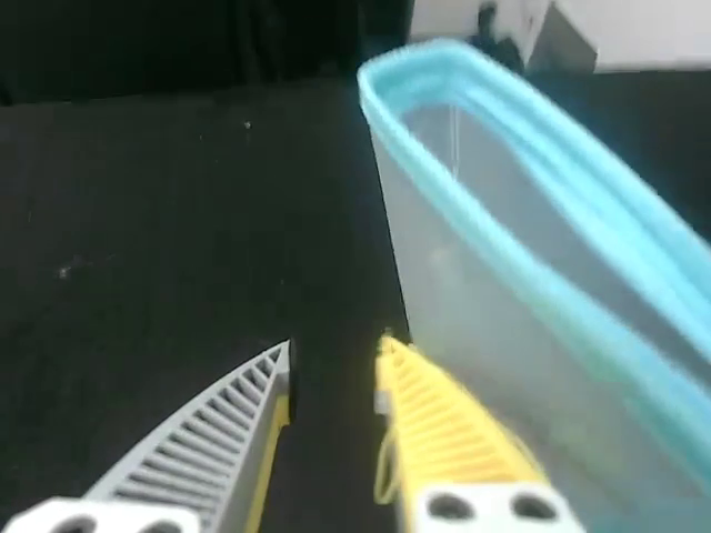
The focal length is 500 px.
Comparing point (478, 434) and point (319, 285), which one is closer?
point (478, 434)

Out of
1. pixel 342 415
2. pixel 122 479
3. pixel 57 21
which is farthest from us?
pixel 57 21

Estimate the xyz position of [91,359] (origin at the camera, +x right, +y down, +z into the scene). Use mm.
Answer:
(-162, 64, 327)

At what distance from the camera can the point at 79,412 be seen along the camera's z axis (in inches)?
12.08

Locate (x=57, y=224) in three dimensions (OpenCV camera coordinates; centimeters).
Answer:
(-22.1, -2.7, 39.3)

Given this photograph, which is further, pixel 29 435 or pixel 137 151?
pixel 137 151

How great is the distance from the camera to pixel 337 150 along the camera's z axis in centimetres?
43.2

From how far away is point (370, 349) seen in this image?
319mm

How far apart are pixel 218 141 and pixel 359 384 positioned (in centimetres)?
25.7

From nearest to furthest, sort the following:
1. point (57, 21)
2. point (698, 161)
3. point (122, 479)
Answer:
point (122, 479) → point (698, 161) → point (57, 21)

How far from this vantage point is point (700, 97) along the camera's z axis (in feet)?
1.486

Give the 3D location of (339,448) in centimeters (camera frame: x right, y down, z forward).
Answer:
(-0.2, 10.4, 27.9)

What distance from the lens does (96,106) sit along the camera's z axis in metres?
0.479

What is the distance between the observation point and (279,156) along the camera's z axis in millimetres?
431

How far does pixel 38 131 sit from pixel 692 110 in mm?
584

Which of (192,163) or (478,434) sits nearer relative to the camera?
(478,434)

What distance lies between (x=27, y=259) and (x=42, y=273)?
21mm

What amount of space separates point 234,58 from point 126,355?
487mm

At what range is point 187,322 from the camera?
1.115 ft

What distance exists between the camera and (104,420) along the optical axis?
11.94 inches

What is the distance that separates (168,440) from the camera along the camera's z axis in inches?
3.64

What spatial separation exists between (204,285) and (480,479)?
0.294 metres

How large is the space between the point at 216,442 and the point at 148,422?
234 mm
